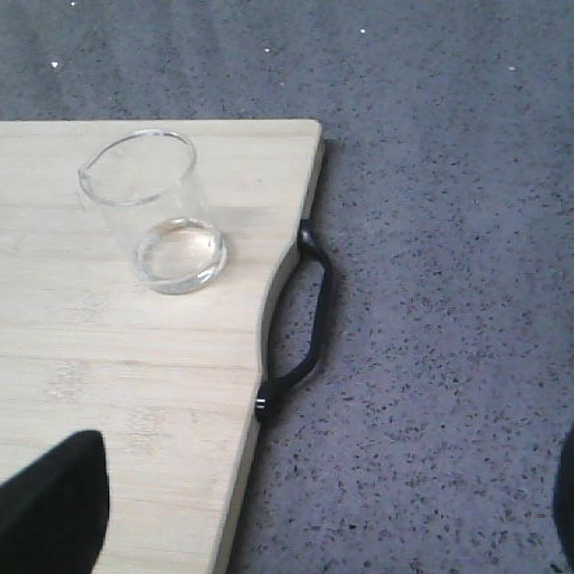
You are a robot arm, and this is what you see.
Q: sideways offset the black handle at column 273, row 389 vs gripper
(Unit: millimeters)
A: Close to 27 millimeters left.
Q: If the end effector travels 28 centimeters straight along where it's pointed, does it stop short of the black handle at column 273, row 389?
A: nope
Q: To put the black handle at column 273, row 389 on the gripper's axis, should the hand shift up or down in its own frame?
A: Go down.
